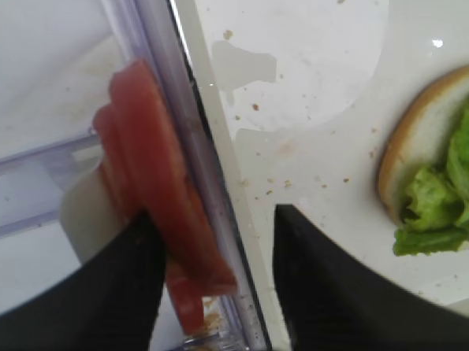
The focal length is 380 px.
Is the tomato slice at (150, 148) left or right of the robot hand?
Left.
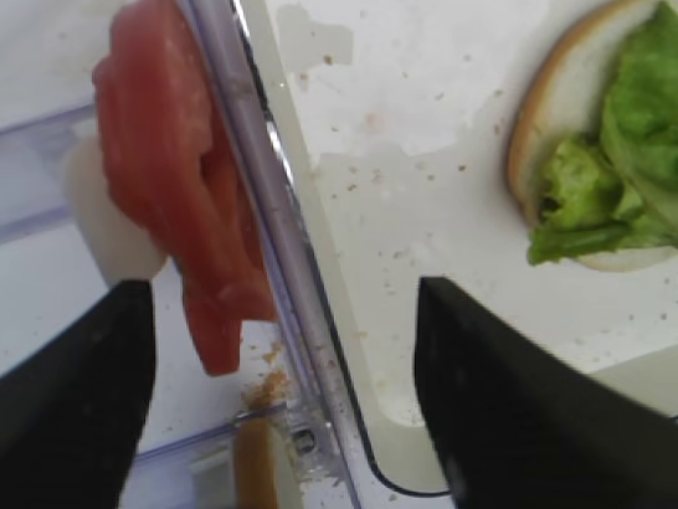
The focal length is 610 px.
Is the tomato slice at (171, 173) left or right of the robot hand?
Left.
